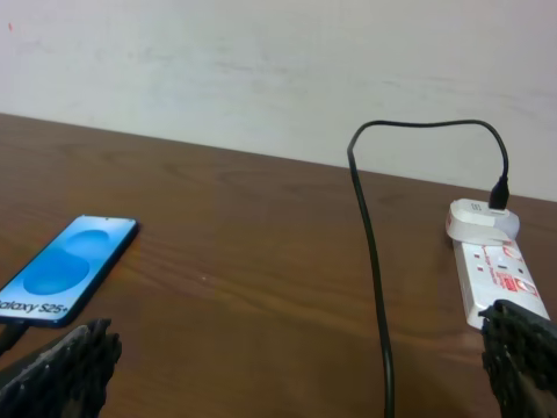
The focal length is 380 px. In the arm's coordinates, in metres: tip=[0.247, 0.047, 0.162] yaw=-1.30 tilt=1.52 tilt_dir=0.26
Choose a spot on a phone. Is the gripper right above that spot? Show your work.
Phone: pixel (45, 295)
Where the gripper would land: below the picture
Gap right in the picture ~ -0.198 m
Gap up in the picture ~ 0.181 m
Picture right, in the arm's axes = (cos(yaw), sin(yaw)) = (cos(-1.30), sin(-1.30)) = (0.267, -0.964)
Picture up, in the arm's axes = (-sin(yaw), cos(yaw)) = (0.964, 0.267)
Move = gap right * picture right + gap up * picture up = -0.198 * (0.267, -0.964) + 0.181 * (0.964, 0.267) = (0.122, 0.239) m
Goal = tip + move = (0.247, 0.047) + (0.122, 0.239) = (0.369, 0.286) m
Distance to move = sqrt(0.122**2 + 0.239**2) = 0.268 m
Lined up (within 0.02 m)? 0.268 >= 0.02, so no
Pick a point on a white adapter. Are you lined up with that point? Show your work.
White adapter: pixel (496, 279)
Where the gripper would land: below the picture
Gap right in the picture ~ 0.206 m
Gap up in the picture ~ 0.213 m
Picture right, in the arm's axes = (cos(yaw), sin(yaw)) = (cos(-1.30), sin(-1.30)) = (0.267, -0.964)
Picture up, in the arm's axes = (-sin(yaw), cos(yaw)) = (0.964, 0.267)
Move = gap right * picture right + gap up * picture up = 0.206 * (0.267, -0.964) + 0.213 * (0.964, 0.267) = (0.260, -0.142) m
Goal = tip + move = (0.247, 0.047) + (0.260, -0.142) = (0.507, -0.095) m
Distance to move = sqrt(0.260**2 + (-0.142)**2) = 0.296 m
Lined up (within 0.02 m)? 0.296 >= 0.02, so no
